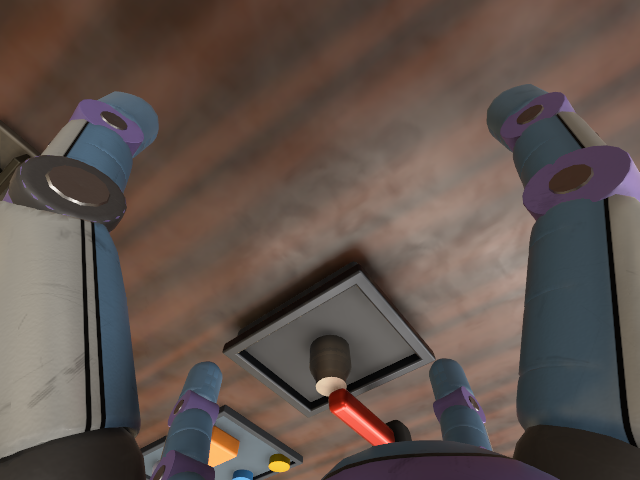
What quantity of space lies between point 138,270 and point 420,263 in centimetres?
21.1

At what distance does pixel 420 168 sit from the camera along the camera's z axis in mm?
201

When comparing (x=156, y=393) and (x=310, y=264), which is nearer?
(x=310, y=264)

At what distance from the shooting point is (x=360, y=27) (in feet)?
0.539

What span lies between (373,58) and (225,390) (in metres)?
0.306

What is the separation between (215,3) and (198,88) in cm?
4.2

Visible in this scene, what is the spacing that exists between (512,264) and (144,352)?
0.314 meters

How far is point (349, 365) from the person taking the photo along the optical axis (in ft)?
0.777

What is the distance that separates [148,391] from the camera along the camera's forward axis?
0.311 meters

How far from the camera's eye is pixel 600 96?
18.1 cm

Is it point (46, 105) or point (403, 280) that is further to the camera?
point (403, 280)

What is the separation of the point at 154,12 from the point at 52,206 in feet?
0.477

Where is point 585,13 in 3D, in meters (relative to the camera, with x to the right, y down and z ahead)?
(0.135, -0.115, 0.162)

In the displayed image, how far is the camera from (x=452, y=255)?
234 mm

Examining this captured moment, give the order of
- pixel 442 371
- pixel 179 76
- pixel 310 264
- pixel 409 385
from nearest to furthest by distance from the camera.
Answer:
pixel 179 76 < pixel 442 371 < pixel 310 264 < pixel 409 385

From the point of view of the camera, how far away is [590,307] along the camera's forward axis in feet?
0.177

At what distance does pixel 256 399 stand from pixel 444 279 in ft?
0.713

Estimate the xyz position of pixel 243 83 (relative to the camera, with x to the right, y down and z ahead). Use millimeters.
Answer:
(-42, -87, 177)

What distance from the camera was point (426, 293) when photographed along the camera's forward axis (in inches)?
9.91

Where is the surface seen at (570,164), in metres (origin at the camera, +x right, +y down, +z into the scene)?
(0.061, -0.018, 0.077)

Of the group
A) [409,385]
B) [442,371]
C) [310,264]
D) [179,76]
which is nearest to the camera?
[179,76]

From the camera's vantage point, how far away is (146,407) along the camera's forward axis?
324mm
